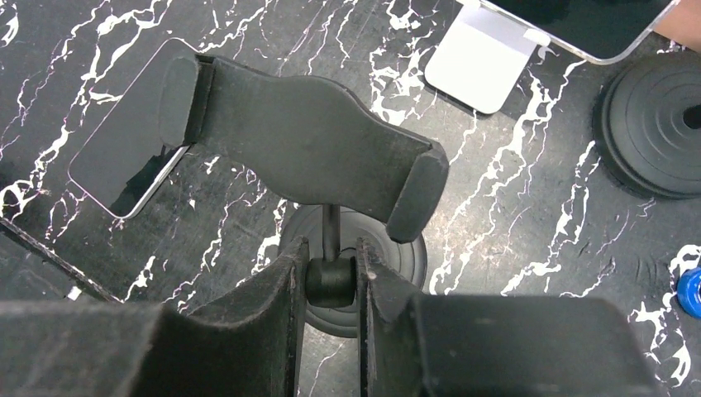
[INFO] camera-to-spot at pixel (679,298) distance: 10 inches.
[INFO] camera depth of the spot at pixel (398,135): 4 inches.
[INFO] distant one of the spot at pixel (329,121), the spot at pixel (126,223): The spot at pixel (126,223).
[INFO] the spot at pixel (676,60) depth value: 10 inches.
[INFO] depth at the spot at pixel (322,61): 12 inches.
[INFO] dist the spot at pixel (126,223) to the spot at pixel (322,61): 8 inches.
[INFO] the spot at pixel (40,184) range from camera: 12 inches.
